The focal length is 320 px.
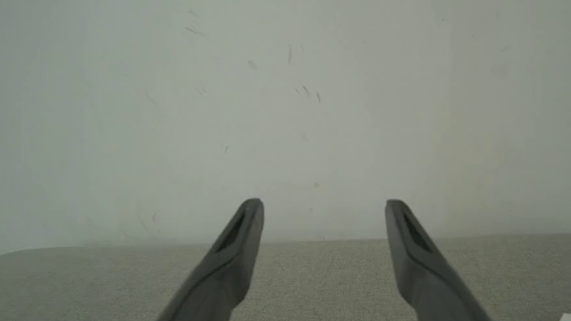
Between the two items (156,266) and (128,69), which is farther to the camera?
(128,69)

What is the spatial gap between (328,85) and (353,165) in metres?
0.14

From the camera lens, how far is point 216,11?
51.3 centimetres

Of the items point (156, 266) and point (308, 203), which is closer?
point (156, 266)

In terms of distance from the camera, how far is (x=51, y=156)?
70.3 centimetres

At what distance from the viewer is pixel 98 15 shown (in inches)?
22.42

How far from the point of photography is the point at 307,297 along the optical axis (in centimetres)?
33.1

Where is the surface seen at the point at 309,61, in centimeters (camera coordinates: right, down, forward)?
(3.8, -15.3, 49.6)

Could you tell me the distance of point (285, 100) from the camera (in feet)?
1.73

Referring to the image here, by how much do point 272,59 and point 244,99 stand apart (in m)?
0.08

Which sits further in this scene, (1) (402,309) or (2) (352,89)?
(2) (352,89)

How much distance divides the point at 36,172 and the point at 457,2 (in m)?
0.86

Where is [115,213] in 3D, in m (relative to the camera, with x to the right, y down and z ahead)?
(-0.350, 0.111, 0.705)

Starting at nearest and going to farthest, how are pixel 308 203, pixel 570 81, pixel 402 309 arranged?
pixel 402 309 < pixel 570 81 < pixel 308 203

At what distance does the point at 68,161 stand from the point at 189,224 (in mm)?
278

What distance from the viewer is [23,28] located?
619 mm

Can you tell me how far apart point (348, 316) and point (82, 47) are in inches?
24.31

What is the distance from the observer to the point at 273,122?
543mm

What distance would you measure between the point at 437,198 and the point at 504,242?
143 mm

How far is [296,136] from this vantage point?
1.768 ft

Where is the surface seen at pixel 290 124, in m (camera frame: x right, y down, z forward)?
(0.008, -0.060, 0.536)

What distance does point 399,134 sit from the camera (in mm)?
490

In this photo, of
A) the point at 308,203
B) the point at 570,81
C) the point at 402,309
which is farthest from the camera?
the point at 308,203
